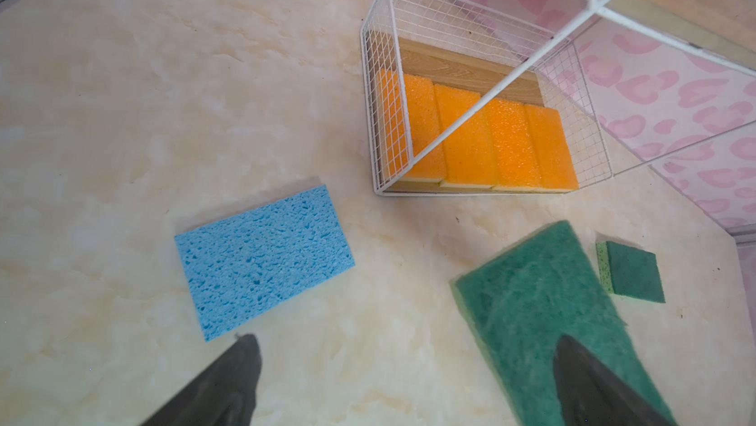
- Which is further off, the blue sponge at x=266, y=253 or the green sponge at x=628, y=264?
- The green sponge.
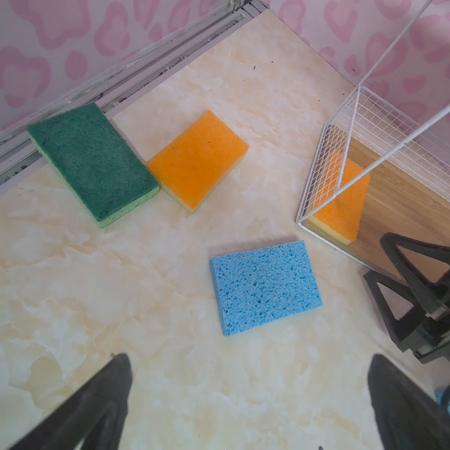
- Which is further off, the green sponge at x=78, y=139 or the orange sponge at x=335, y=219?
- The orange sponge.
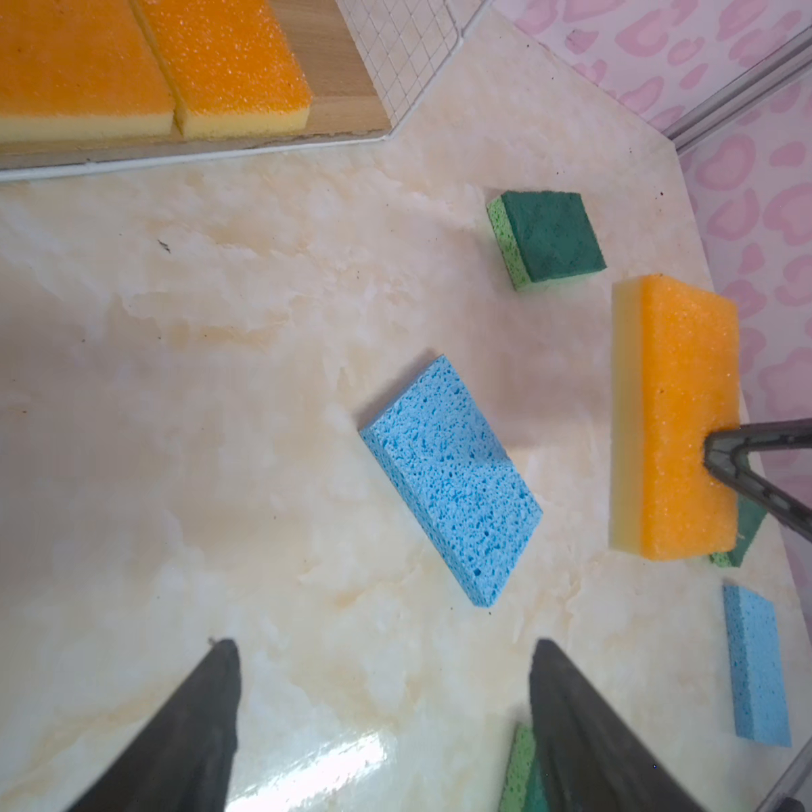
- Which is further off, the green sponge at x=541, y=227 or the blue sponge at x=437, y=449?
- The green sponge.
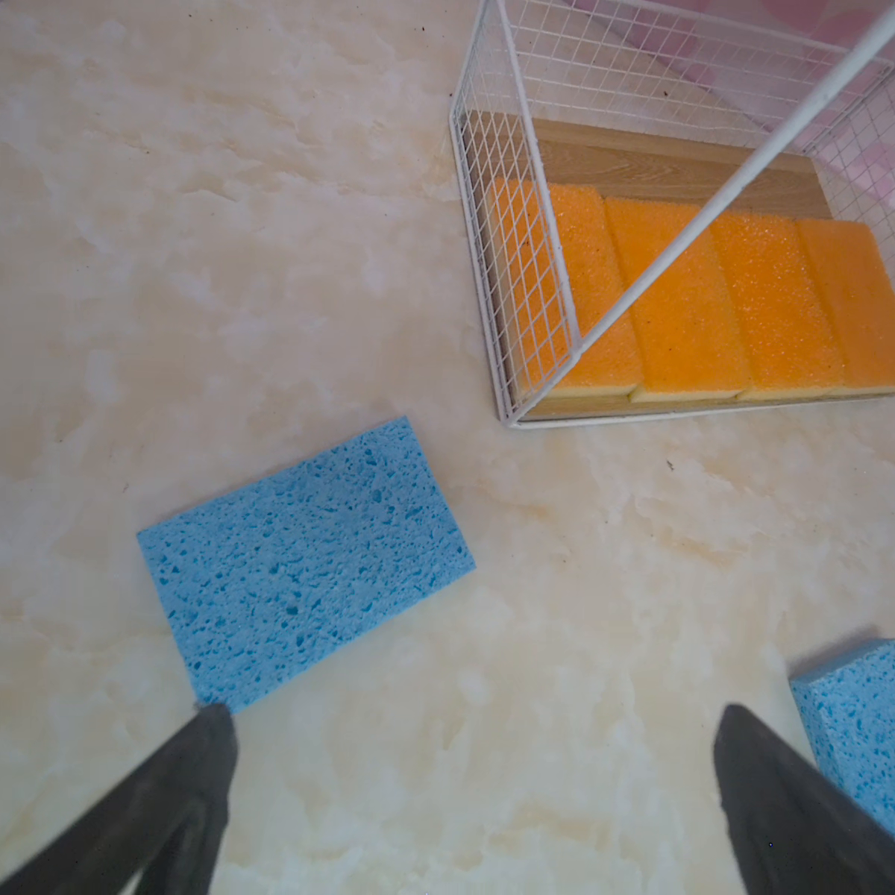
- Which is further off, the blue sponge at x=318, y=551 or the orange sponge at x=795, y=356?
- The orange sponge.
